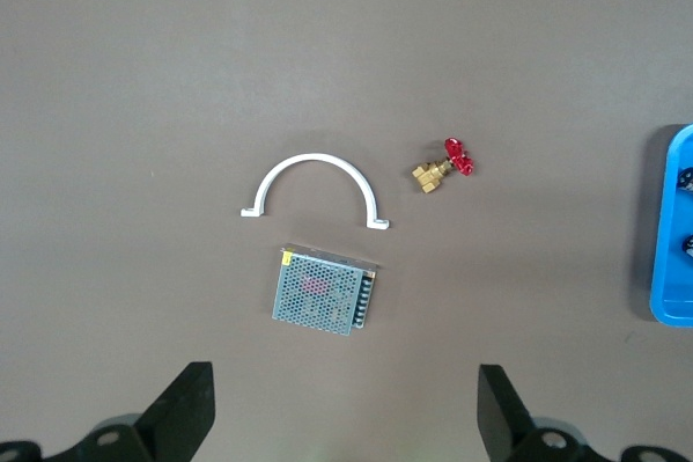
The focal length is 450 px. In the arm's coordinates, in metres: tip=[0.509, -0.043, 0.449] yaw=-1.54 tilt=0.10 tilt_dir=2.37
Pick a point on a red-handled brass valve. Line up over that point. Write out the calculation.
Red-handled brass valve: pixel (428, 174)
Going straight down, the gripper lands at: (390, 212)
Offset right in the picture: about 0.051 m
Offset up in the picture: about 0.053 m
Picture right, in the arm's axes = (cos(yaw), sin(yaw)) = (cos(-1.54), sin(-1.54)) = (0.031, -1.000)
Picture up, in the arm's axes = (-sin(yaw), cos(yaw)) = (1.000, 0.031)
Move = offset right * picture right + offset up * picture up = 0.051 * (0.031, -1.000) + 0.053 * (1.000, 0.031) = (0.055, -0.049) m
Goal = tip + move = (0.509, -0.043) + (0.055, -0.049) = (0.564, -0.092) m
Length of the move = sqrt(0.055^2 + (-0.049)^2) = 0.074 m
Lined up before the move (within 0.02 m)? 0.074 >= 0.02, so no
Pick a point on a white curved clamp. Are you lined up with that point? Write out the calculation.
White curved clamp: pixel (371, 209)
Going straight down, the gripper lands at: (390, 212)
Offset right in the picture: about -0.024 m
Offset up in the picture: about 0.008 m
Picture right, in the arm's axes = (cos(yaw), sin(yaw)) = (cos(-1.54), sin(-1.54)) = (0.031, -1.000)
Picture up, in the arm's axes = (-sin(yaw), cos(yaw)) = (1.000, 0.031)
Move = offset right * picture right + offset up * picture up = -0.024 * (0.031, -1.000) + 0.008 * (1.000, 0.031) = (0.007, 0.024) m
Goal = tip + move = (0.509, -0.043) + (0.007, 0.024) = (0.516, -0.019) m
Length of the move = sqrt(0.007^2 + 0.024^2) = 0.025 m
Lined up (within 0.02 m)? 0.025 >= 0.02, so no
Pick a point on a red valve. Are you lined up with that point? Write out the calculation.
Red valve: pixel (461, 161)
Going straight down, the gripper lands at: (390, 212)
Offset right in the picture: about 0.089 m
Offset up in the picture: about 0.069 m
Picture right, in the arm's axes = (cos(yaw), sin(yaw)) = (cos(-1.54), sin(-1.54)) = (0.031, -1.000)
Picture up, in the arm's axes = (-sin(yaw), cos(yaw)) = (1.000, 0.031)
Move = offset right * picture right + offset up * picture up = 0.089 * (0.031, -1.000) + 0.069 * (1.000, 0.031) = (0.072, -0.087) m
Goal = tip + move = (0.509, -0.043) + (0.072, -0.087) = (0.581, -0.130) m
Length of the move = sqrt(0.072^2 + (-0.087)^2) = 0.113 m
Lined up (within 0.02 m)? 0.113 >= 0.02, so no
